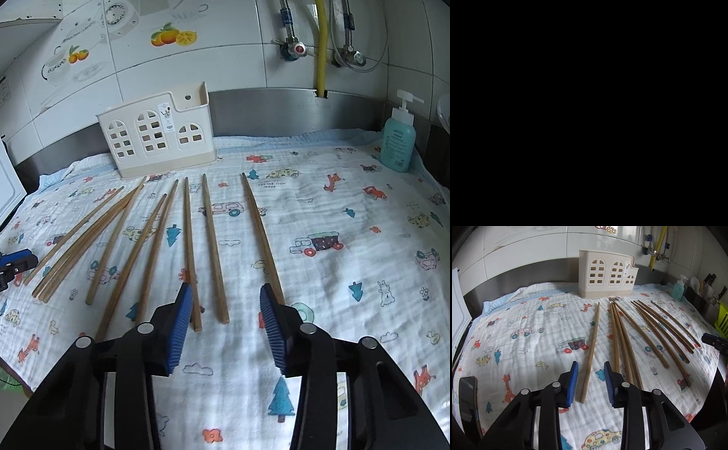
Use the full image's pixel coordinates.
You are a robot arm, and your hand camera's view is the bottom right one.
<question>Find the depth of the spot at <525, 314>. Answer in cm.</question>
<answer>Estimated at 23cm.</answer>
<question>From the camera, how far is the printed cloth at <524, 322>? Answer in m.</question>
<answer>Estimated at 0.21m.</answer>
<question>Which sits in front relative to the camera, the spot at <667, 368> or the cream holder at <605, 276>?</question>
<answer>It looks like the spot at <667, 368> is nearer.</answer>
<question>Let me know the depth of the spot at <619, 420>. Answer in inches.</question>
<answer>The camera is 4in from the spot at <619, 420>.</answer>
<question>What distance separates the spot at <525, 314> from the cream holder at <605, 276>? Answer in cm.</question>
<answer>I get 24cm.</answer>
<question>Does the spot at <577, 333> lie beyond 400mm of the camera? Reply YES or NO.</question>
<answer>NO</answer>
